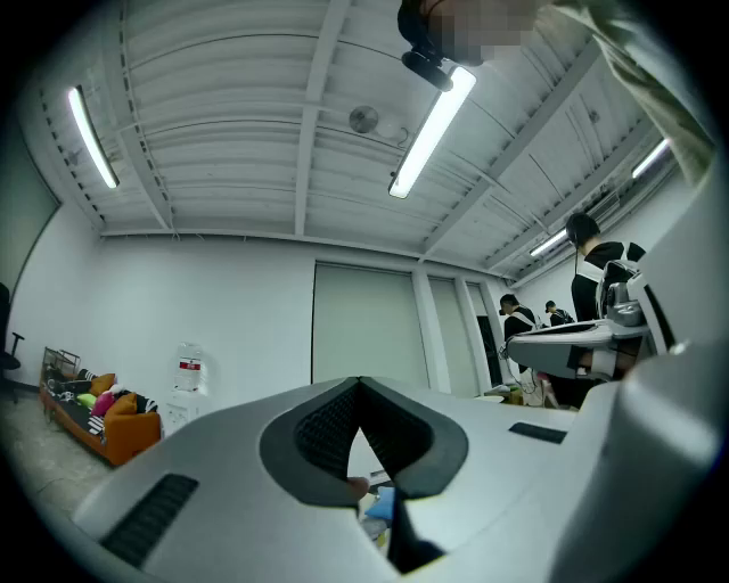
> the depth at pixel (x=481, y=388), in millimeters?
2294mm.
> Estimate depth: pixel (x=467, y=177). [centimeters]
152.2cm.
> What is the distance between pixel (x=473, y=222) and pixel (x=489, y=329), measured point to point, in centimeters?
223.5cm.
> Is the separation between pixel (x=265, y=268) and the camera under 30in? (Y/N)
N.
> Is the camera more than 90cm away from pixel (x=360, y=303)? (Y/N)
Y.
